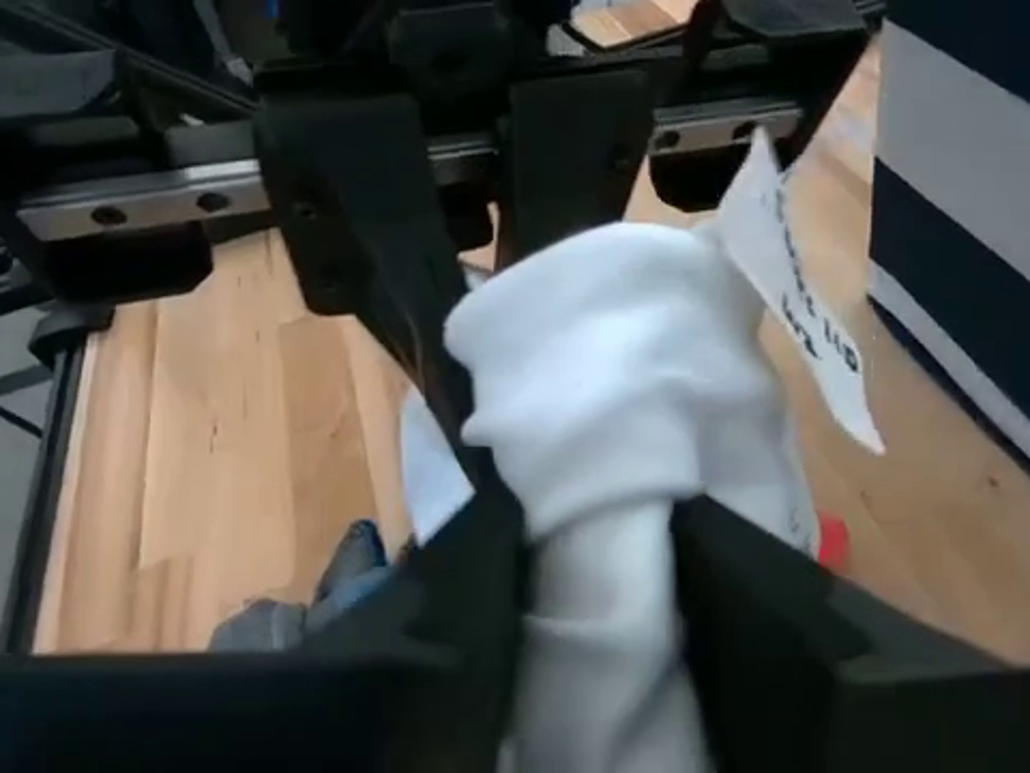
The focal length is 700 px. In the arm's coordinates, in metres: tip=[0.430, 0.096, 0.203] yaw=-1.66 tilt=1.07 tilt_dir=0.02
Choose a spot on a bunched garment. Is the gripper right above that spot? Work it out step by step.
Bunched garment: at (593, 505)
Where the gripper would land: (600, 511)
Error right in the picture ≈ 0.001 m
Error up in the picture ≈ -0.009 m
Picture right, in the arm's axes = (cos(yaw), sin(yaw)) = (cos(-1.66), sin(-1.66)) = (-0.089, -0.996)
Picture up, in the arm's axes = (-sin(yaw), cos(yaw)) = (0.996, -0.089)
Move = error right × picture right + error up × picture up = 0.001 × (-0.089, -0.996) + (-0.009) × (0.996, -0.089) = (-0.009, 0.000) m
Target = tip + move = (0.430, 0.096) + (-0.009, 0.000) = (0.421, 0.096) m
Length of the move = √((-0.009)² + 0.000²) = 0.009 m
Lined up (within 0.02 m)? 0.009 < 0.02, so yes
